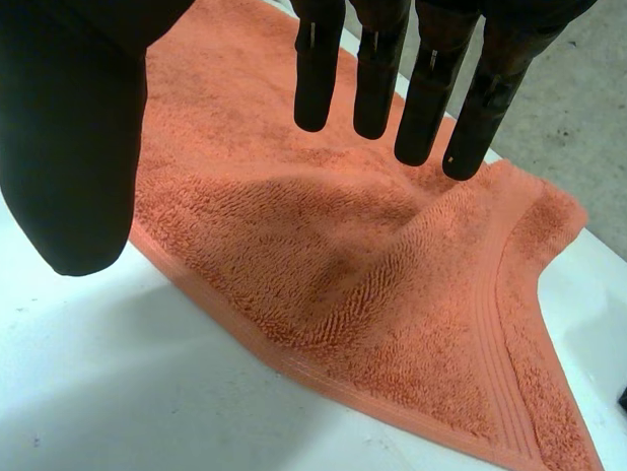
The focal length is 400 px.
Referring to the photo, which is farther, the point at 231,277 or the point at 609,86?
the point at 609,86

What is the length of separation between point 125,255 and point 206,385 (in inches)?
2.41

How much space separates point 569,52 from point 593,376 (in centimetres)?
46.1

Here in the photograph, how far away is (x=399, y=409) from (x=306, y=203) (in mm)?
118

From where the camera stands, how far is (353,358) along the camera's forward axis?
177 mm

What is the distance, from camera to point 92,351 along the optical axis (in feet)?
0.416

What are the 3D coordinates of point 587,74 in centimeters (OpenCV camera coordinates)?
(36.5, -21.4, 52.8)

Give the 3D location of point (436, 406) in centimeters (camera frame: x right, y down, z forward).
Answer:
(5.6, 7.8, 18.2)

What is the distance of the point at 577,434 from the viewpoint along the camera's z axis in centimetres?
20.8

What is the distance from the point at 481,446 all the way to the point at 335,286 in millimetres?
97

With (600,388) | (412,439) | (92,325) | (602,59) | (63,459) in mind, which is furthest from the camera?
(602,59)

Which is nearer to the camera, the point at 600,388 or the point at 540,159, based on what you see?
the point at 600,388

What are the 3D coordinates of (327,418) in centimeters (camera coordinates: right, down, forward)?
(0.5, 7.0, 15.2)

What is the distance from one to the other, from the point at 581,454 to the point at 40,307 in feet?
0.824

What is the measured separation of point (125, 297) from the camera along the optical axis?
14.5cm

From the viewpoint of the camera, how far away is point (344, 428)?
152 mm

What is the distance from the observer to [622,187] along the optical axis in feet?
1.737

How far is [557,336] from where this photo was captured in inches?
11.19

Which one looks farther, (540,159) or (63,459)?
(540,159)

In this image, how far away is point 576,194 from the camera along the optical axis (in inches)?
22.18

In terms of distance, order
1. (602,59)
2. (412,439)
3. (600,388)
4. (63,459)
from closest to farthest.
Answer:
(63,459) → (412,439) → (600,388) → (602,59)

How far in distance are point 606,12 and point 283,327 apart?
0.601 meters

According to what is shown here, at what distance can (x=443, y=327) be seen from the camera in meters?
0.220
